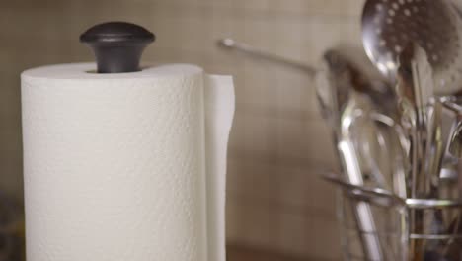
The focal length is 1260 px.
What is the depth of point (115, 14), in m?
1.505
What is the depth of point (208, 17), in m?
1.415
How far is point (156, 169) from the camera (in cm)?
90.2
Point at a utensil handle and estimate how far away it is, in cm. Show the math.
Position in the image: (264, 54)
Edge pixels: (218, 40), (316, 71)
Size in pixels = sqrt((316 - 218)**2 + (71 - 40)**2) = 103 px
True size ~ 9.3 cm
Depth = focal length * true size / size in pixels = 1260 * 9.3 / 103 = 113.8 cm
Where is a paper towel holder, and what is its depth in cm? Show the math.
Position in the image: (117, 45)
Edge pixels: (80, 41), (153, 41)
Size in pixels = 153 - 80 = 73 px
True size ~ 5.3 cm
Depth = focal length * true size / size in pixels = 1260 * 5.3 / 73 = 91.5 cm
